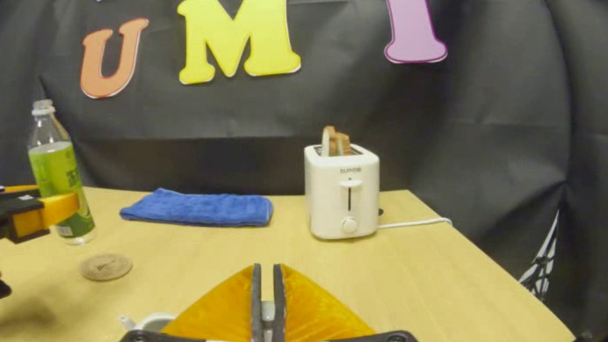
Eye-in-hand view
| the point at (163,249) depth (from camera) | 17.1 inches. |
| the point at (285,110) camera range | 26.4 inches. |
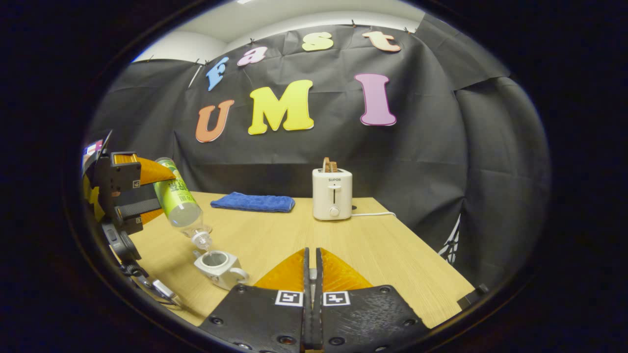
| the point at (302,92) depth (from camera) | 25.4 inches. |
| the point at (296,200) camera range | 27.5 inches. |
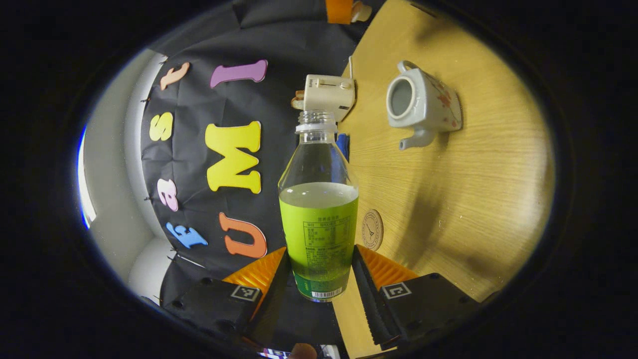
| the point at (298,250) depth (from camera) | 4.1 inches. |
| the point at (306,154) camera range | 4.1 inches. |
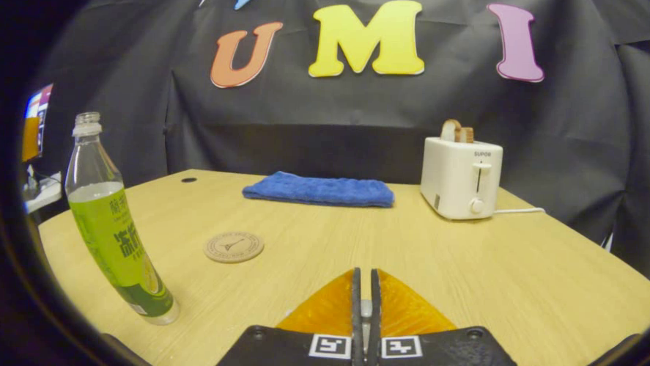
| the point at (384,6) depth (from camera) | 20.1 inches. |
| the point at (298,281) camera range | 9.5 inches. |
